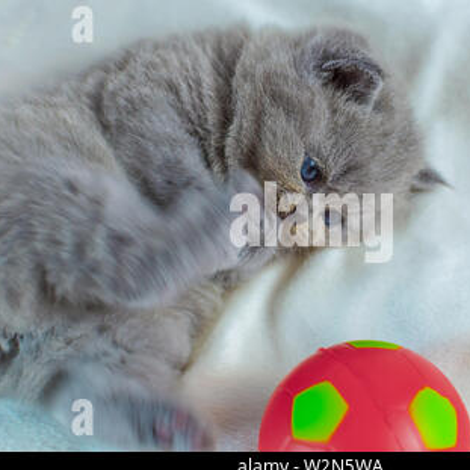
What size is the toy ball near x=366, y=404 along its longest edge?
5.8 cm

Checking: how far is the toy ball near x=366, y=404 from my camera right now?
25.5 cm

